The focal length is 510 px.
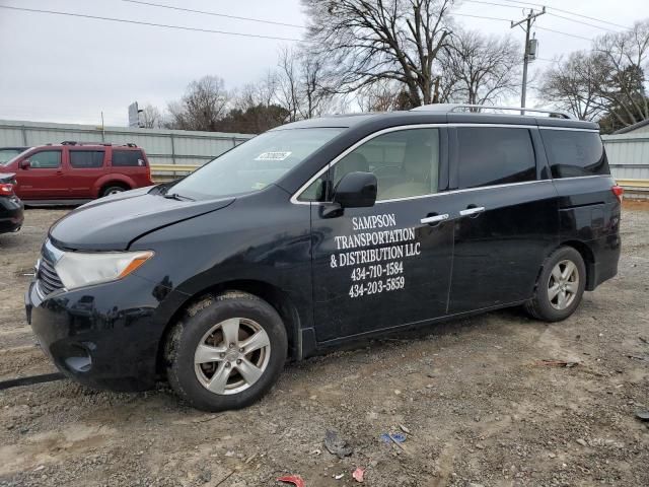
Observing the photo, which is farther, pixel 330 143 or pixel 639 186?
pixel 639 186

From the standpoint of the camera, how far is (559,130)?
183 inches

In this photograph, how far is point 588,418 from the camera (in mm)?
3064

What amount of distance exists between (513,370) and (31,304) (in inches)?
127

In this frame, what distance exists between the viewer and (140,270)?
2.70m

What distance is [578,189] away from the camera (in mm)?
4625

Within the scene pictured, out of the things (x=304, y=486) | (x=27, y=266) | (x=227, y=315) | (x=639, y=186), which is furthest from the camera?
(x=639, y=186)

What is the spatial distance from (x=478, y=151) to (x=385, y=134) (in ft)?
2.95

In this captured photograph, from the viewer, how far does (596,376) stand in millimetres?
3645

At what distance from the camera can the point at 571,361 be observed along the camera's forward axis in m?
3.90

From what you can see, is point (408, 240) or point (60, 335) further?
point (408, 240)

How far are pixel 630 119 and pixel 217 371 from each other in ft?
213

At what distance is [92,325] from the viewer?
2.65m

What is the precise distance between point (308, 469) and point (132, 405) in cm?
125

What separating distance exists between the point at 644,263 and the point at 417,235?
5.54m

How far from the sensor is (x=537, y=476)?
2518 millimetres

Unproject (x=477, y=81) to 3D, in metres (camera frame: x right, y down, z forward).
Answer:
(11.55, -12.24, 38.59)

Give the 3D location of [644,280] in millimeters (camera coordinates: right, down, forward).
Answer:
(3990, 462, 6363)

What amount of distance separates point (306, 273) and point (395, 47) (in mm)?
33967

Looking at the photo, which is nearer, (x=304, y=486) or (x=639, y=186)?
(x=304, y=486)

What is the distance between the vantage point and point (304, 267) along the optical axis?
3.14 m

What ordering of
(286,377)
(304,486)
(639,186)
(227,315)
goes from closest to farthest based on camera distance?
(304,486) → (227,315) → (286,377) → (639,186)

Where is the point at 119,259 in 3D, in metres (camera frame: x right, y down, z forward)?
(-1.09, 0.08, 2.71)
